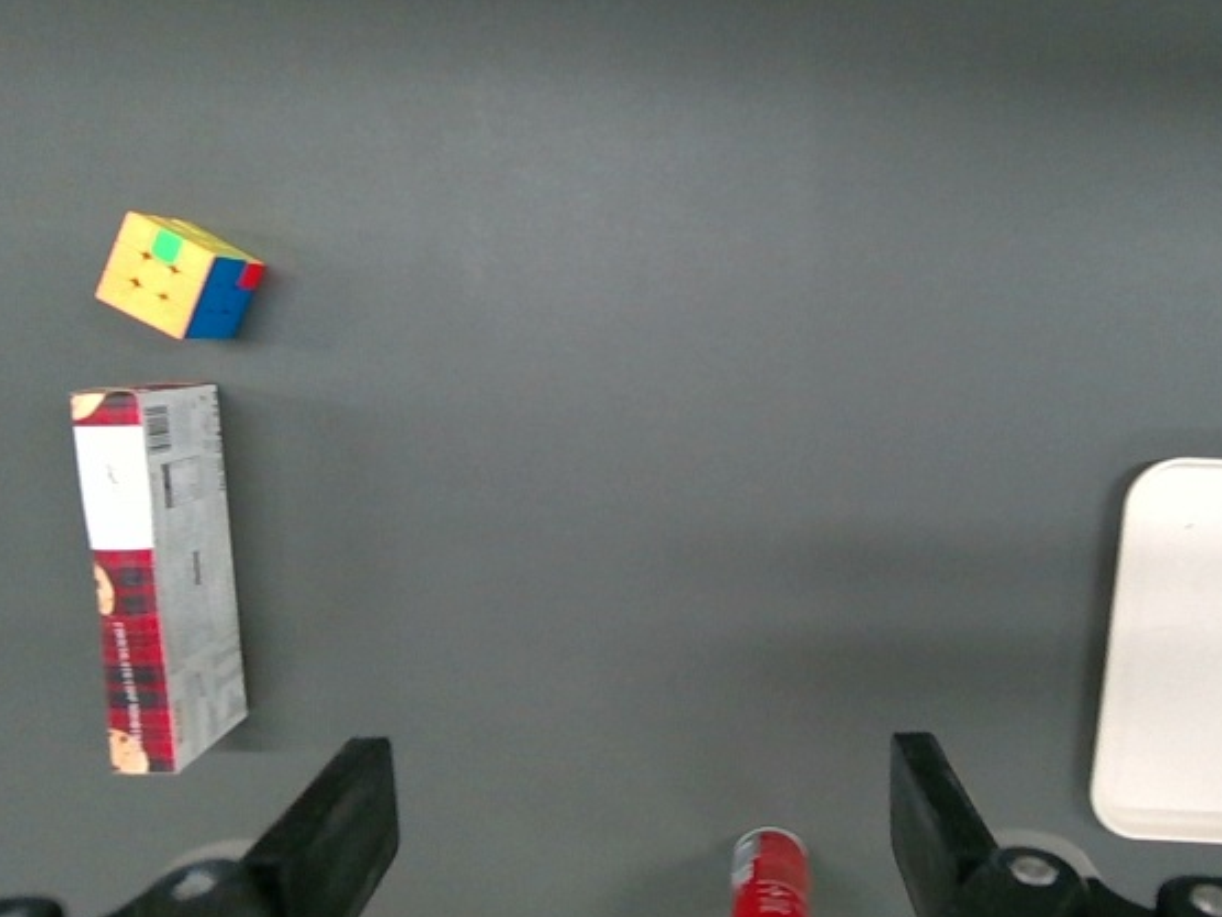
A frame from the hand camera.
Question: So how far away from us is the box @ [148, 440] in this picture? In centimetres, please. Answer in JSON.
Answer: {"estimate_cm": 50.3}

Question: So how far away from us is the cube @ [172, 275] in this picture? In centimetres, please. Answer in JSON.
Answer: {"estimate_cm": 50.6}

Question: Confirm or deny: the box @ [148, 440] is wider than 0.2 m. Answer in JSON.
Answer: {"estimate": false}

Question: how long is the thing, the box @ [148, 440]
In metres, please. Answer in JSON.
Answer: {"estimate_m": 0.238}

